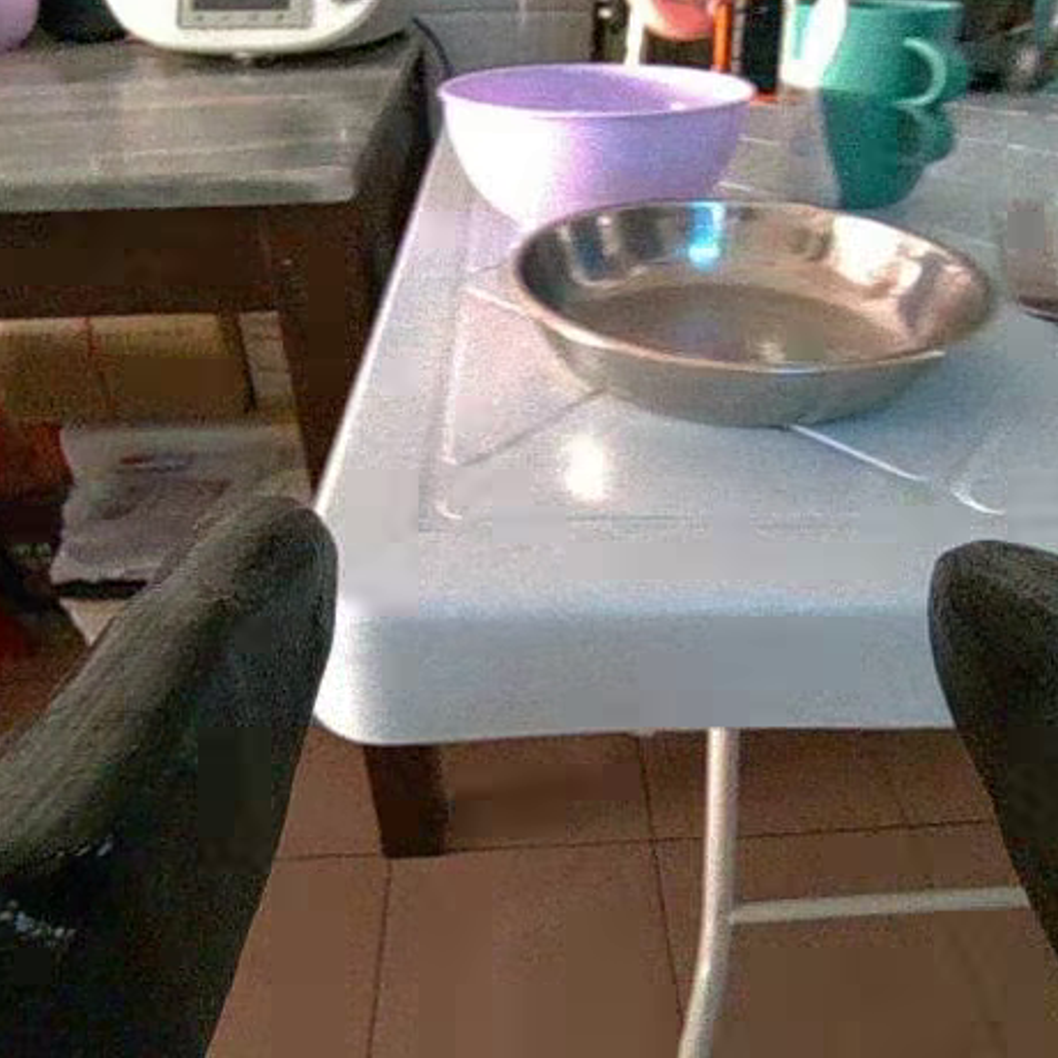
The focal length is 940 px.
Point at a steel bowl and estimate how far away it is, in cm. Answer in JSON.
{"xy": [716, 311], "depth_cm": 34.5}
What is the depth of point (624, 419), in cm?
28.2
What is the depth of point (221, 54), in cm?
84.3
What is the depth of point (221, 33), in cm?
82.6
